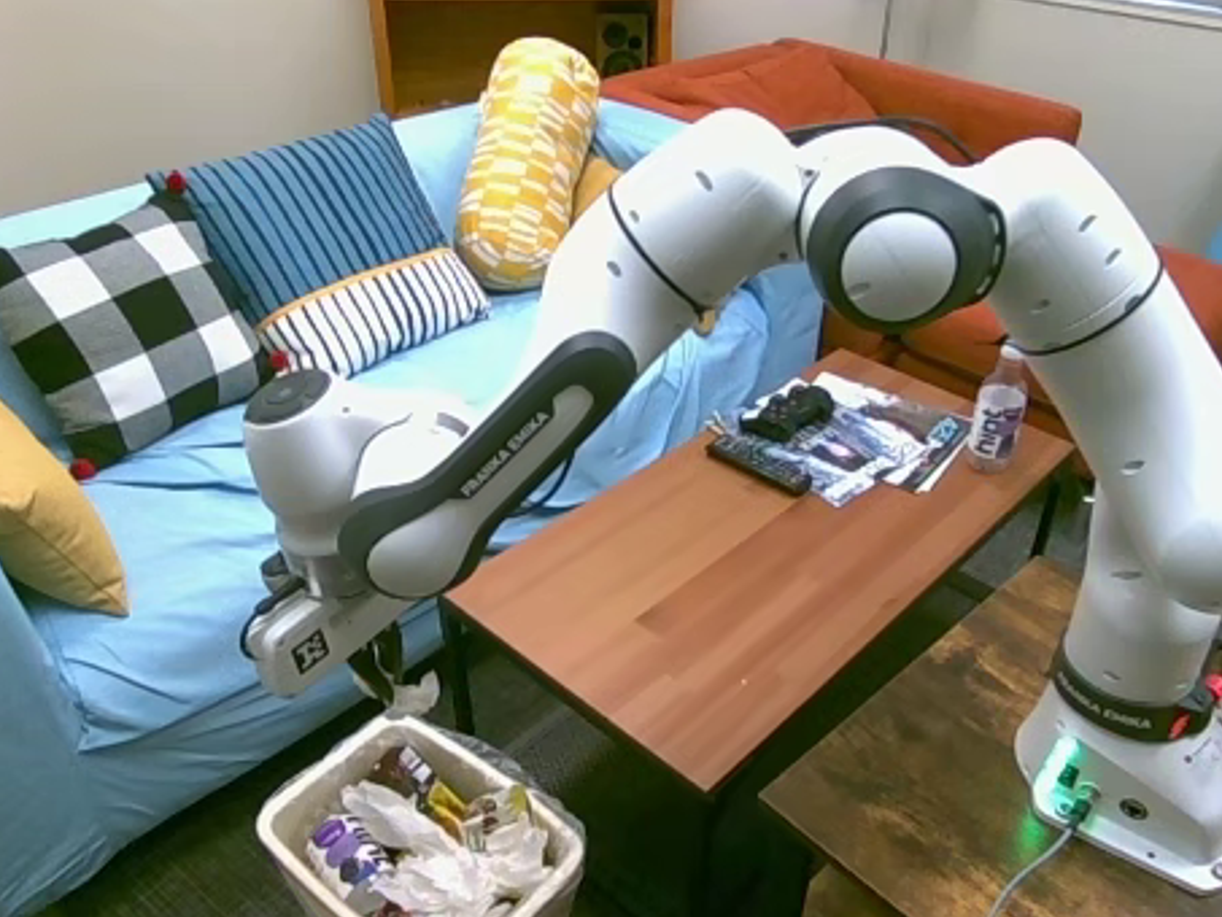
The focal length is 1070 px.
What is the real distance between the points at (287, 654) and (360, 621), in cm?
7.3
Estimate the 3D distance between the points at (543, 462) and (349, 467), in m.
0.176
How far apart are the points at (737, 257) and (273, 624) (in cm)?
47.3
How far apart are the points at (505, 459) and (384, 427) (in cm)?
13.6
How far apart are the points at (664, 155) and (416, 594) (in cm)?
35.5
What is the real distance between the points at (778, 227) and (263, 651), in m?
0.526
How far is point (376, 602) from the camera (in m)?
0.933
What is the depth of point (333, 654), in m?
0.913
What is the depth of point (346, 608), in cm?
91.1
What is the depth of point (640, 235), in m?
0.711
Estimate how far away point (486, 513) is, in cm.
75.2
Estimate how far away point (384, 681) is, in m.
0.987
